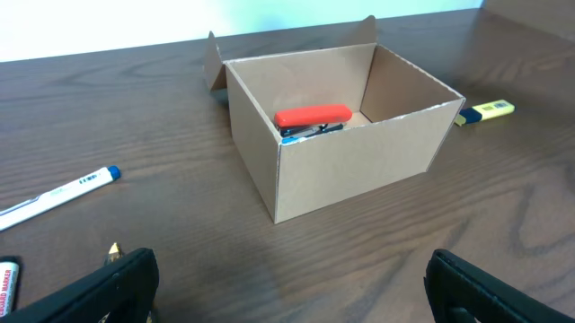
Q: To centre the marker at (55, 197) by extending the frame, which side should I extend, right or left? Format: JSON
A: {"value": "left"}
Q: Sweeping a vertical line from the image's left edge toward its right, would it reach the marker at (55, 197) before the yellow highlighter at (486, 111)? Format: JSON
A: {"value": "yes"}
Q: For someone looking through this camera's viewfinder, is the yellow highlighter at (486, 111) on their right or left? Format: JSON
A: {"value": "right"}
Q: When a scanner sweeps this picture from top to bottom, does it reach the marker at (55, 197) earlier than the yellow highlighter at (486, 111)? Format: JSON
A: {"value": "no"}
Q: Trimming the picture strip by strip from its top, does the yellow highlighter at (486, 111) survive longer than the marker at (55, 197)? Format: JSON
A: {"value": "no"}
